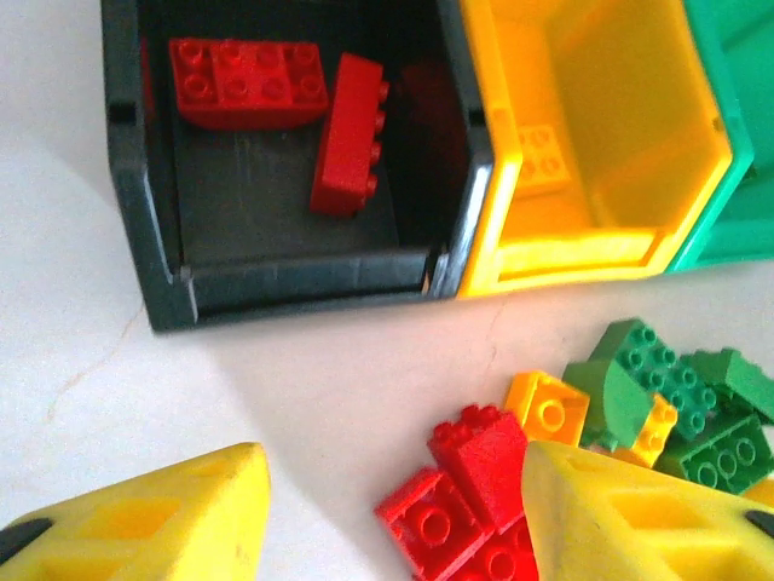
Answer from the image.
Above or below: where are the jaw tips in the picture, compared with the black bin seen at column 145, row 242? below
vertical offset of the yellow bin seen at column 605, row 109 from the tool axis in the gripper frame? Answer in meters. 0.049 m up
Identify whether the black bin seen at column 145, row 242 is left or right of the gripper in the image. left
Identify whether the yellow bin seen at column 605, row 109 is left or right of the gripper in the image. right
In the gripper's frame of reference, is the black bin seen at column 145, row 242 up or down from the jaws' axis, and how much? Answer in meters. 0.023 m up
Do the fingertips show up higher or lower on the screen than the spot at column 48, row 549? higher
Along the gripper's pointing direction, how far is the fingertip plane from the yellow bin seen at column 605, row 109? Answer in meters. around 0.205 m
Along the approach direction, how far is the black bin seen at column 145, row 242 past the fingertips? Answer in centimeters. around 6.5 cm
